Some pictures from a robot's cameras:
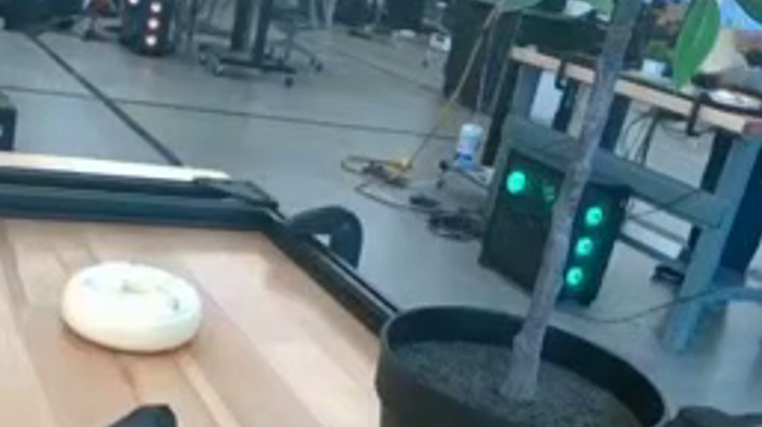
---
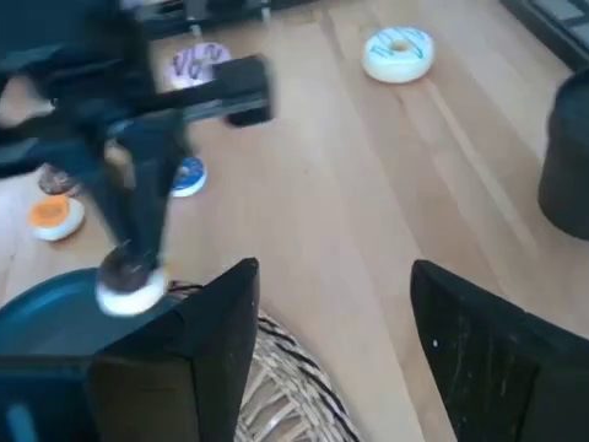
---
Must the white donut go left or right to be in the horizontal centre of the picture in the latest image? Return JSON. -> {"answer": "left"}
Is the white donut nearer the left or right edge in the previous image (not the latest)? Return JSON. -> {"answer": "left"}
